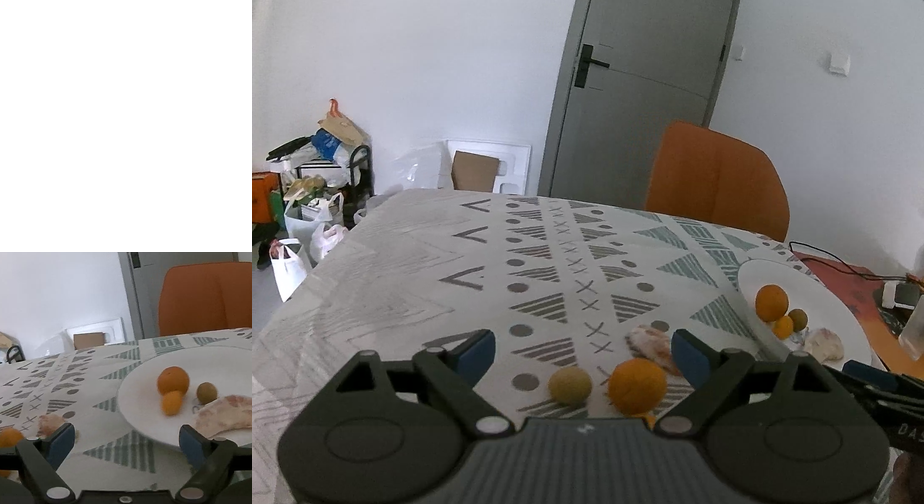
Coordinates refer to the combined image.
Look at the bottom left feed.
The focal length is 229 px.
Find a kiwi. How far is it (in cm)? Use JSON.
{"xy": [207, 392], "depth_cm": 24.7}
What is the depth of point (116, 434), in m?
0.247
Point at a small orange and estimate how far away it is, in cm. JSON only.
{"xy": [172, 403], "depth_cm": 24.9}
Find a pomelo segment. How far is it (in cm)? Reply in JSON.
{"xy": [232, 414], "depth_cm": 21.0}
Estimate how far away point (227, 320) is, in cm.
71.0
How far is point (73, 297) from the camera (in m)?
1.653
